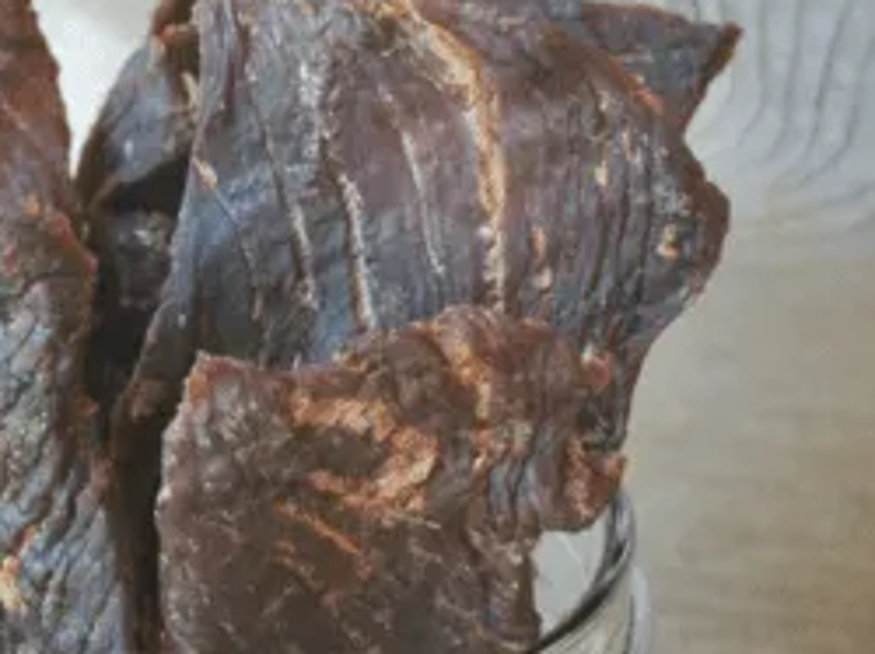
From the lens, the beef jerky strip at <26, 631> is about 31.1 cm away.
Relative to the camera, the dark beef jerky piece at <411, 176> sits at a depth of 30.2 cm.
